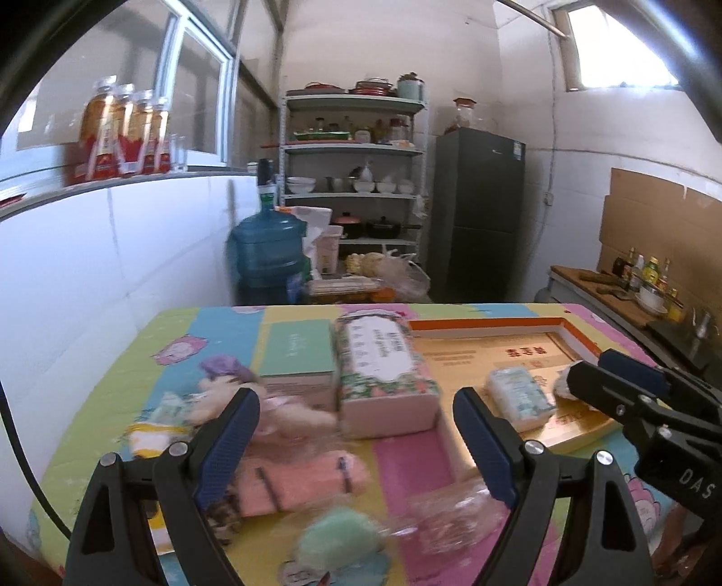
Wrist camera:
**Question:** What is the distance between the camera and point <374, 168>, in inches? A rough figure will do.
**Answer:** 77

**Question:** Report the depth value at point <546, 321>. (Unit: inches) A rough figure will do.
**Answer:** 15

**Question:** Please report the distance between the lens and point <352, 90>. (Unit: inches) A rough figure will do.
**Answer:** 59

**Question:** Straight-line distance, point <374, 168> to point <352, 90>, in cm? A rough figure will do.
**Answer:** 66

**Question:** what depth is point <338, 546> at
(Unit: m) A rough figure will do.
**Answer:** 0.12

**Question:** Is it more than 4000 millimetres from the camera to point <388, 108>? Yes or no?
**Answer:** no

